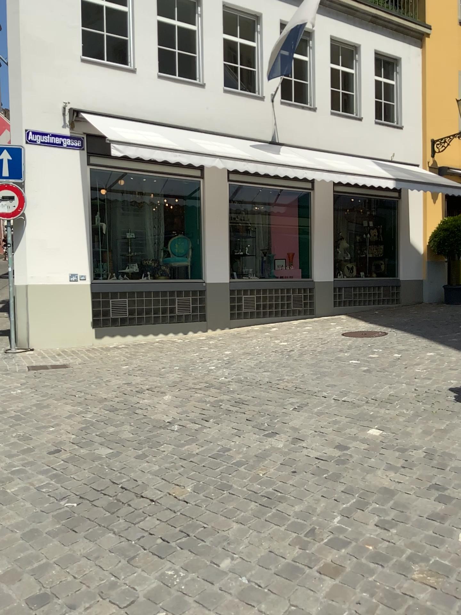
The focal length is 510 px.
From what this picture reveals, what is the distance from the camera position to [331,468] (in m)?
3.22

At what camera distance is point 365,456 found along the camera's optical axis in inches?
134

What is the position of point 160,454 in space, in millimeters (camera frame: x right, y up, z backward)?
(-486, -1022, -3520)

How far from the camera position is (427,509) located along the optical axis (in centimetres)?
270

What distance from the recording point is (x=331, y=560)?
7.40ft

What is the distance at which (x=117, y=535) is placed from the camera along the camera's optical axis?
8.10 feet

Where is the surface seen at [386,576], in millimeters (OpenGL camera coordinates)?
(649, -1133, -2137)

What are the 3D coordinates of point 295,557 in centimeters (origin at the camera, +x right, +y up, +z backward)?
(28, -112, -228)

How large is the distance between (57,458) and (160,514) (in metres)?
1.13

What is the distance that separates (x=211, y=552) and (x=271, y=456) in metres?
1.16

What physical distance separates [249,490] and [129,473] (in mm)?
786

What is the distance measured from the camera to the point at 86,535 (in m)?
2.47

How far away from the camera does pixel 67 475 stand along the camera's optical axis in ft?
10.4

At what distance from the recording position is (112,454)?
3523mm

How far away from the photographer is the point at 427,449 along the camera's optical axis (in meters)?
3.53
